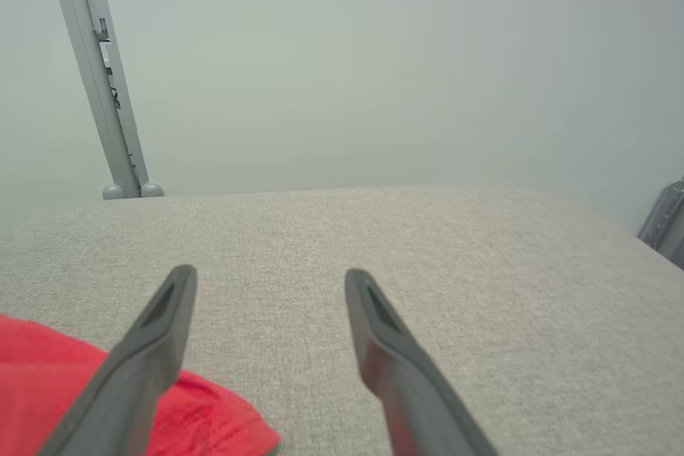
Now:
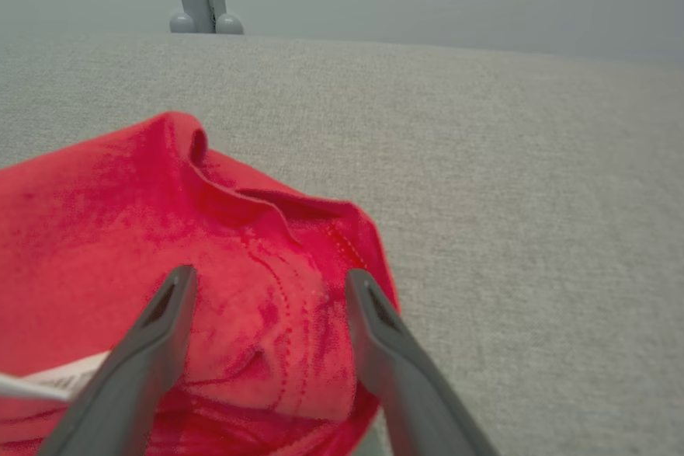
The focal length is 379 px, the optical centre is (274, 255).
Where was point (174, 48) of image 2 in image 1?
[106, 210]
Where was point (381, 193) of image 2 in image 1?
[249, 281]
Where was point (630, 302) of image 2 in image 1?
[405, 318]
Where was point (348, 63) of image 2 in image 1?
[230, 207]
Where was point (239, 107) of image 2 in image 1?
[153, 242]
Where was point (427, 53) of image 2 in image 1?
[283, 196]
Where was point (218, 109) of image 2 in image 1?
[138, 245]
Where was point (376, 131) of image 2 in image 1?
[247, 245]
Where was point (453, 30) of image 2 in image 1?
[322, 177]
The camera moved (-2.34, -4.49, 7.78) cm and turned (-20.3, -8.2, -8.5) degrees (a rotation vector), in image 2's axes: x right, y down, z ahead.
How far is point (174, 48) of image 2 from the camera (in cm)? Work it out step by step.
Match in image 1: (106, 210)
Lens distortion: small
Corrected for the turn = (106, 210) rotated by (20.3, 8.2, 8.5) degrees = (171, 45)
Parallax in x = 171 - 174 = -3 px, too small to triangulate
Estimated depth ≈ 25.7 cm
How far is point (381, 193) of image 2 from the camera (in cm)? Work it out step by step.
Match in image 1: (249, 281)
Lens distortion: small
Corrected for the turn = (249, 281) rotated by (20.3, 8.2, 8.5) degrees = (310, 144)
Parallax in x = 310 - 381 = -71 px
Pixels from centre = 310 - 274 = 36 px
Depth = (focal length × move right - pixels from centre × move ahead) / parallax = (379 × (-2.34) - 36 × 7.78) / (-71) = (-886.86 - 280.08) / (-71) = -1166.94 / (-71) = 16.4 cm
